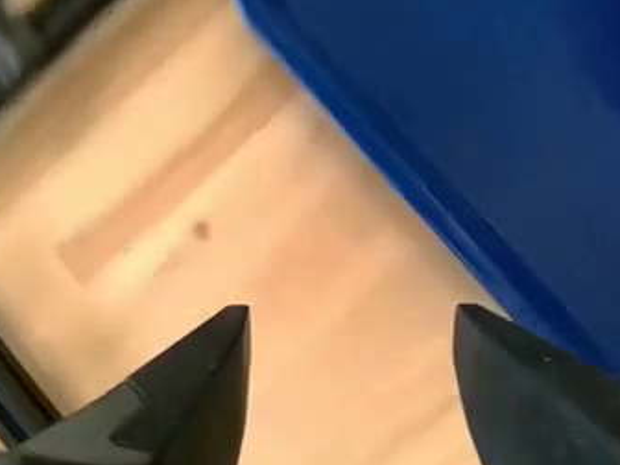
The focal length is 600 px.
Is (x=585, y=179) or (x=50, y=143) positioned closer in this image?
(x=585, y=179)

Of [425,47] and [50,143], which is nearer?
[425,47]

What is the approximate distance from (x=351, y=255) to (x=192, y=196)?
0.081 m

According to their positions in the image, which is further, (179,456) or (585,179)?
(585,179)

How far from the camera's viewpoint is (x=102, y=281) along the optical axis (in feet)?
0.961

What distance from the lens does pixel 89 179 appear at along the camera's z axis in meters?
0.293

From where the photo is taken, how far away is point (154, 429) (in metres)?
0.063

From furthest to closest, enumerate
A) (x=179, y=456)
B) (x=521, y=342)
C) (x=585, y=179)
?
(x=585, y=179) > (x=521, y=342) > (x=179, y=456)

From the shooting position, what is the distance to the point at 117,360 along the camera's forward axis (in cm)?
29.3

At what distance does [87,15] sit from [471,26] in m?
0.181

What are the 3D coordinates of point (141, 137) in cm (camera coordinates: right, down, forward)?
(-8.2, -4.6, 28.9)

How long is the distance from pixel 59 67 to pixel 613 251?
275mm

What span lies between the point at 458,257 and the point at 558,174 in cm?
6.0

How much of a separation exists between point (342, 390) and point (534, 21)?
189 mm

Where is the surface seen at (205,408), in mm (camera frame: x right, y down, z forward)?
(-13, 22, 74)

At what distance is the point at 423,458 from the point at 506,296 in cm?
8.6

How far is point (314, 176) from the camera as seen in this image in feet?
0.919

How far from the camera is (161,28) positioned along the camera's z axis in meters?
0.287

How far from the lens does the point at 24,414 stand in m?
0.284

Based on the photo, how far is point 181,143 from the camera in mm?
287

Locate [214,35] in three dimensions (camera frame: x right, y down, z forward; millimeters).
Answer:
(-45, -94, 284)

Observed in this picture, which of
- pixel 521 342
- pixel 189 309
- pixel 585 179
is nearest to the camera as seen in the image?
pixel 521 342

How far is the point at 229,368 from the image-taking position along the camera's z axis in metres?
0.086
